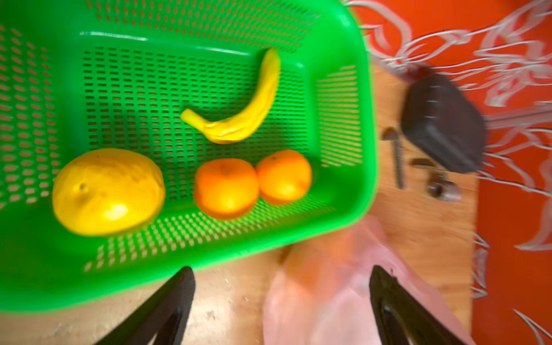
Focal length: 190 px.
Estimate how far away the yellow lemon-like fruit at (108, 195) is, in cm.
15.3
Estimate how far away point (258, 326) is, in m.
0.287
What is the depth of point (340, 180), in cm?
29.1
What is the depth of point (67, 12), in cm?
19.1
